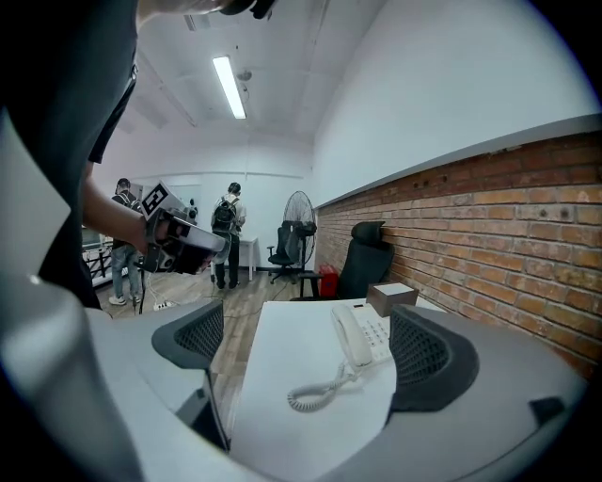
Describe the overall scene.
This is a wide-angle view of an indoor room with a wood-look floor and a wall that is partly brick. A corded telephone and a small box sit on a table in front of the gripper, with office chairs and a large fan beyond. Several people are standing in the room, including one close by on the left holding a device.

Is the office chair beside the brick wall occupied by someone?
No, nobody is sitting in that chair.

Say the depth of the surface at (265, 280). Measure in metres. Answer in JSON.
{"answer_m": 2.65}

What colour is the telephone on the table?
White or off-white.

